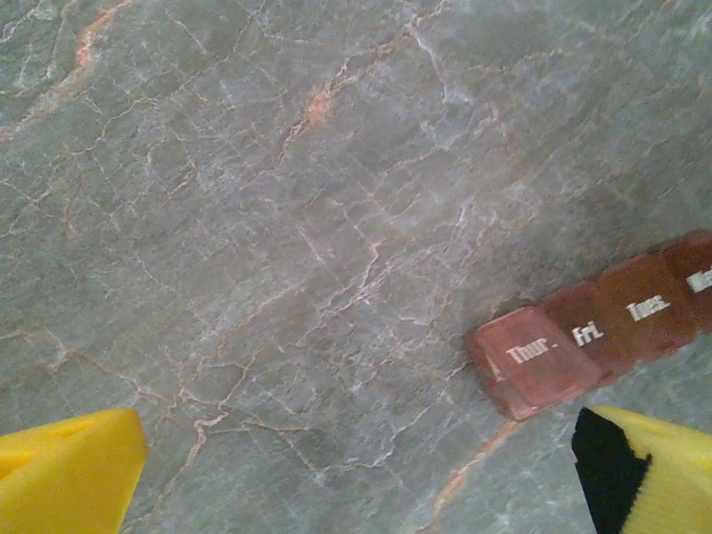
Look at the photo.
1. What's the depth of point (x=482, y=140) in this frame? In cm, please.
20.8 centimetres
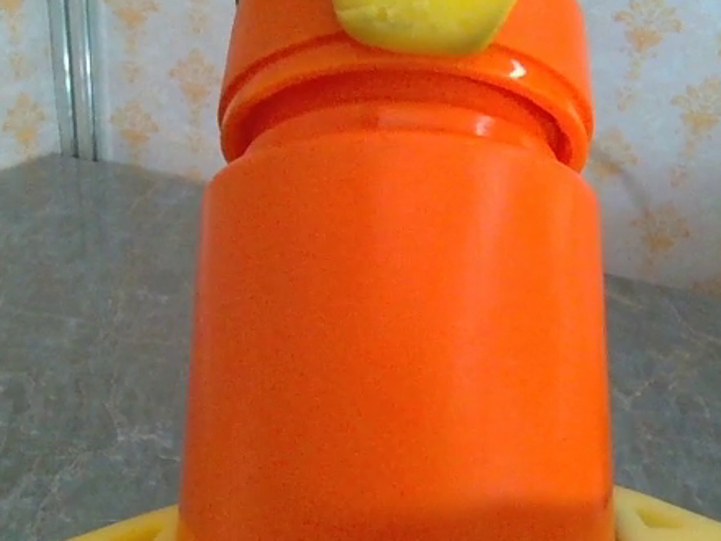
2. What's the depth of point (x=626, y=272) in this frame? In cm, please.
65.7 centimetres
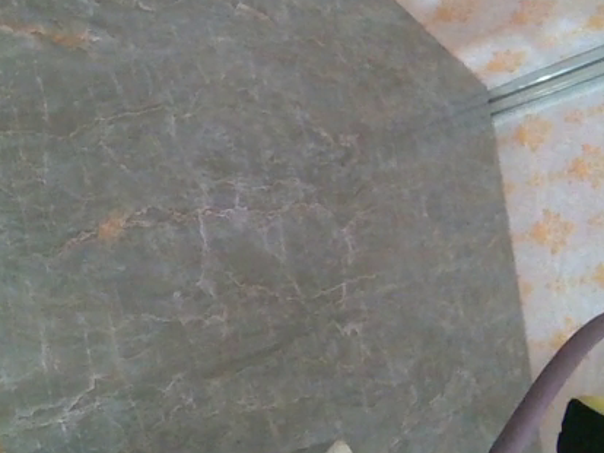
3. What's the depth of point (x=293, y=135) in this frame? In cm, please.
42.2 centimetres
